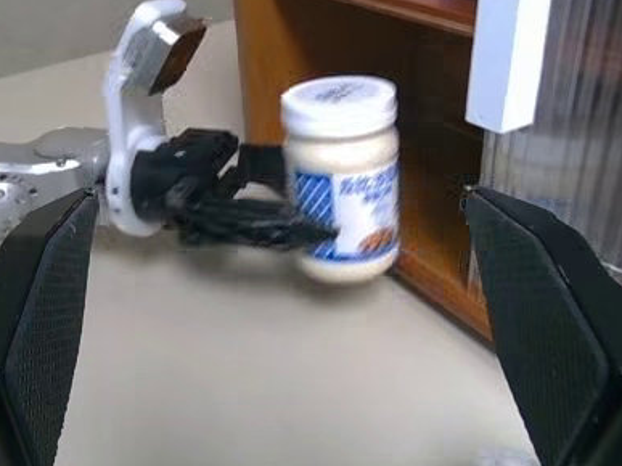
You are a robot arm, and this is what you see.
- is the spot at (16, 245) more distant from the lens than the spot at (219, 155)
Yes or no?
- No.
- What is the true 3D distance from the spot at (545, 0) to the spot at (439, 301)?
- 175mm.
- Along the viewing direction, how far away is the spot at (545, 0)?
- 239mm.
- What's the 3D distance the spot at (16, 245) to the spot at (312, 58)?
- 390mm.
- Compute the norm of the vector from the spot at (219, 155) to the spot at (380, 254).
- 98mm.
- How much more distant than the spot at (380, 254) is the spot at (312, 58)?
- 117mm.
- How far is the spot at (439, 301) from where the picture was taken?
- 363mm.
